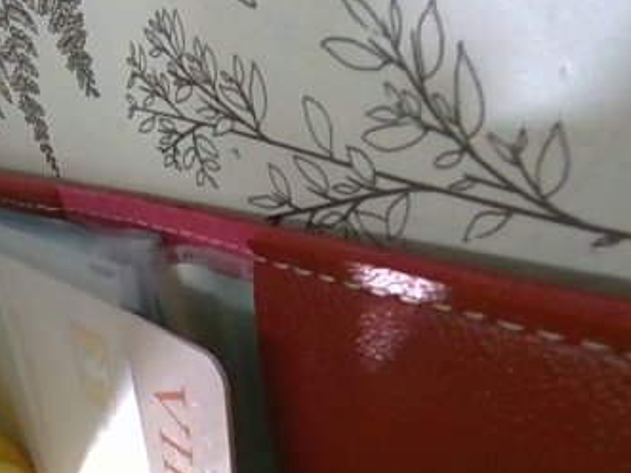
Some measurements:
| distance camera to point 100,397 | 9.6 cm |
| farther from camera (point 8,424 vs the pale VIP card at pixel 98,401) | point 8,424 |
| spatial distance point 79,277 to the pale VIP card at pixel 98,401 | 1.9 cm |
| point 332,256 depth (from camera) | 6.9 cm |
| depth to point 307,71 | 6.8 cm |
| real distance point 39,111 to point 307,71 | 5.4 cm |
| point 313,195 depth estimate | 7.2 cm |
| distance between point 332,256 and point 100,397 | 4.5 cm |
